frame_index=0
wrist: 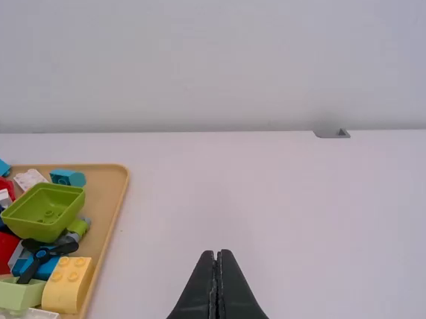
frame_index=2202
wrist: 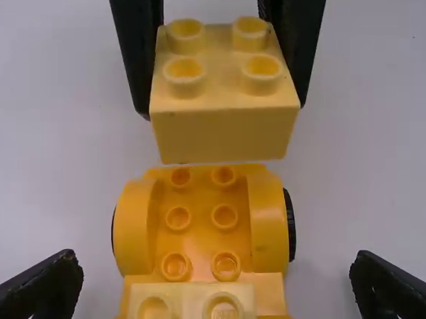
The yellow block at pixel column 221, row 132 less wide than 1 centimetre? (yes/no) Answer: no
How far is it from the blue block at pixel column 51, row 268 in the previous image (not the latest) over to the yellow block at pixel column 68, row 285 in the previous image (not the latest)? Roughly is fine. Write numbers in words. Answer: three centimetres
